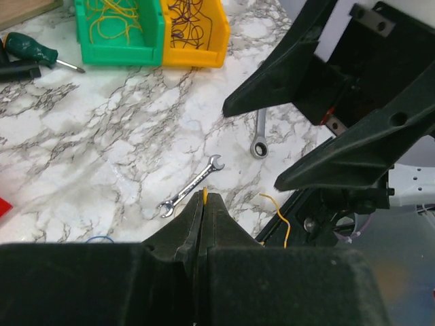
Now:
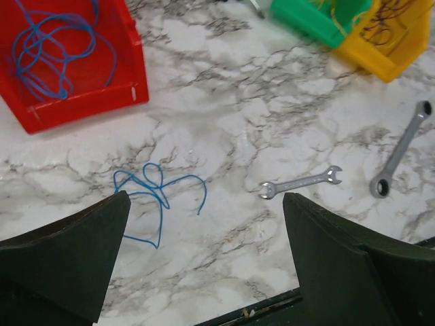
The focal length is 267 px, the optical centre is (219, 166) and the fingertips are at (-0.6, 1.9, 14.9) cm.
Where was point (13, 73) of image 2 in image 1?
out of view
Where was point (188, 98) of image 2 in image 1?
[53, 177]
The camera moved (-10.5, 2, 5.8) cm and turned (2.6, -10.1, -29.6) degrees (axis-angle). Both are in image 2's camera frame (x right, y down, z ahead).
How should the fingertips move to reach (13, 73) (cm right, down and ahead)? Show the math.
Same point in image 1: out of view, so can't triangulate
Estimated depth ≈ 25.3 cm
Right of the camera ≈ -19.7 cm
Down from the camera ≈ -9.0 cm
Offset = (right, down, depth) − fingertips = (-19.7, -9.0, 25.3) − (-0.6, 1.9, 14.9) = (-19.1, -10.9, 10.4) cm
Between the fingers? no
